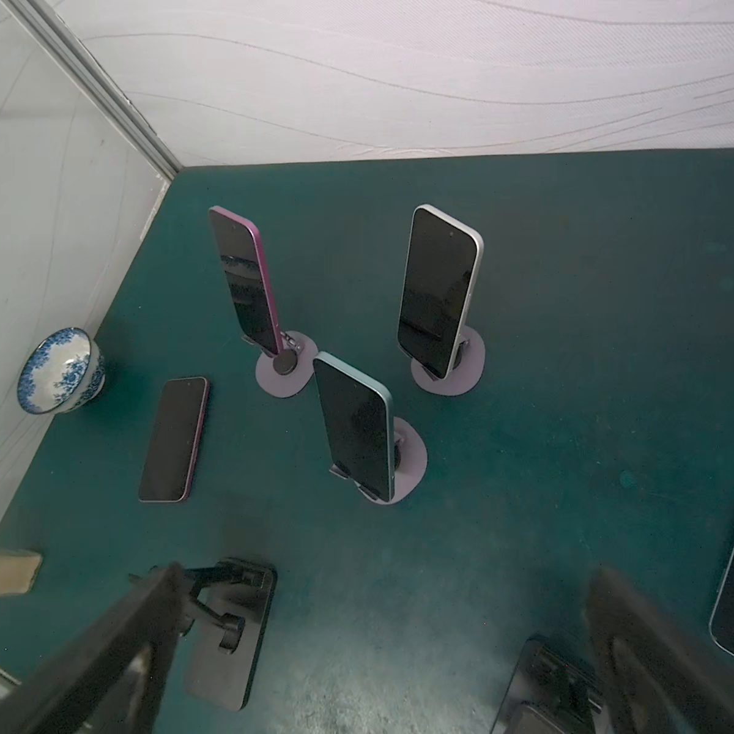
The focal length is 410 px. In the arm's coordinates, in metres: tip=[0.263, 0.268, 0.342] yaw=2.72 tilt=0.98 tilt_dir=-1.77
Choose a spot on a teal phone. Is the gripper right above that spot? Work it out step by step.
Teal phone: pixel (357, 401)
Going straight down, the gripper lands at: (489, 589)
Error right in the picture ≈ -0.070 m
Error up in the picture ≈ 0.115 m
Picture right, in the arm's axes = (cos(yaw), sin(yaw)) = (cos(2.72), sin(2.72)) = (-0.912, 0.409)
Picture up, in the arm's axes = (-sin(yaw), cos(yaw)) = (-0.409, -0.912)
Move = error right × picture right + error up × picture up = -0.070 × (-0.912, 0.409) + 0.115 × (-0.409, -0.912) = (0.017, -0.134) m
New position = tip + move = (0.263, 0.268) + (0.017, -0.134) = (0.280, 0.134) m
Length of the move = √(0.017² + (-0.134)²) = 0.135 m
Lined up (within 0.02 m)? 0.135 ≥ 0.02, so no
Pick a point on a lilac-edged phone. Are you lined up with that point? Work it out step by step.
Lilac-edged phone: pixel (238, 238)
Going straight down, the gripper lands at: (489, 589)
Error right in the picture ≈ -0.184 m
Error up in the picture ≈ 0.268 m
Picture right, in the arm's axes = (cos(yaw), sin(yaw)) = (cos(2.72), sin(2.72)) = (-0.912, 0.409)
Picture up, in the arm's axes = (-sin(yaw), cos(yaw)) = (-0.409, -0.912)
Move = error right × picture right + error up × picture up = -0.184 × (-0.912, 0.409) + 0.268 × (-0.409, -0.912) = (0.058, -0.320) m
New position = tip + move = (0.263, 0.268) + (0.058, -0.320) = (0.321, -0.052) m
Length of the move = √(0.058² + (-0.320)²) = 0.325 m
Lined up (within 0.02 m)? 0.325 ≥ 0.02, so no
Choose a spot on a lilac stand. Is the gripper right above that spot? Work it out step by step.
Lilac stand: pixel (284, 386)
Going straight down, the gripper lands at: (489, 589)
Error right in the picture ≈ -0.229 m
Error up in the picture ≈ 0.211 m
Picture right, in the arm's axes = (cos(yaw), sin(yaw)) = (cos(2.72), sin(2.72)) = (-0.912, 0.409)
Picture up, in the arm's axes = (-sin(yaw), cos(yaw)) = (-0.409, -0.912)
Move = error right × picture right + error up × picture up = -0.229 × (-0.912, 0.409) + 0.211 × (-0.409, -0.912) = (0.123, -0.286) m
New position = tip + move = (0.263, 0.268) + (0.123, -0.286) = (0.386, -0.018) m
Length of the move = √(0.123² + (-0.286)²) = 0.311 m
Lined up (within 0.02 m)? 0.311 ≥ 0.02, so no
